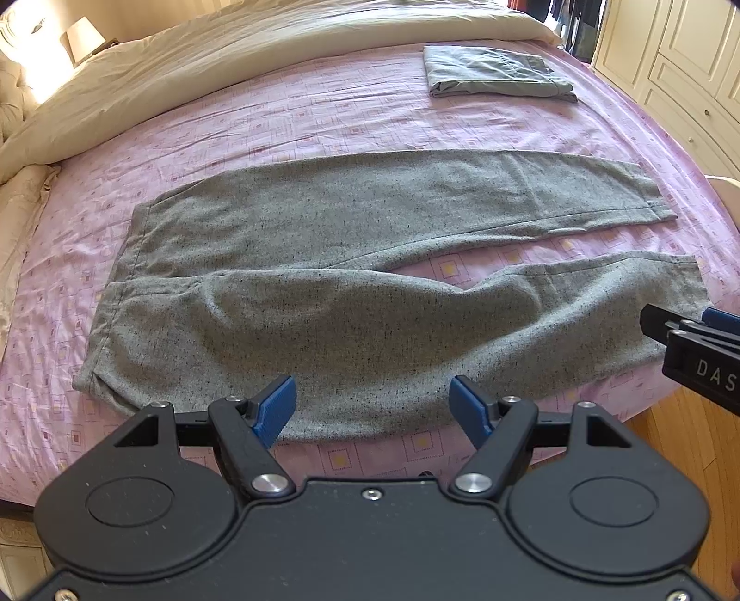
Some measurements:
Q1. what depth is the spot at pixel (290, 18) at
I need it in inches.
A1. Approximately 30 in.

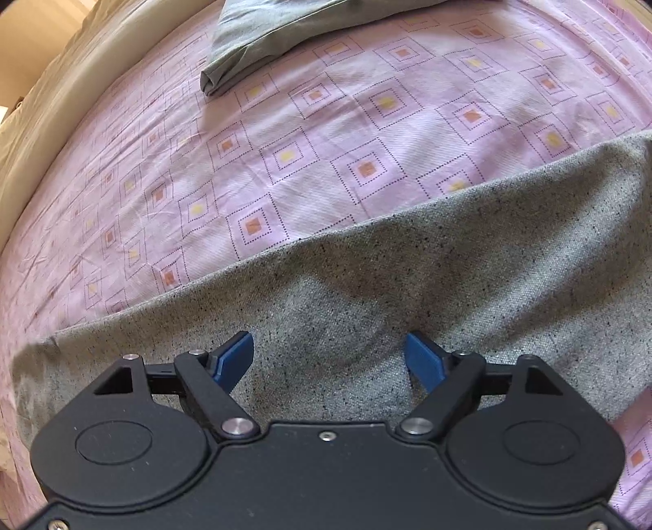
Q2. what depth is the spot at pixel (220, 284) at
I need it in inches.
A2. Approximately 7 in.

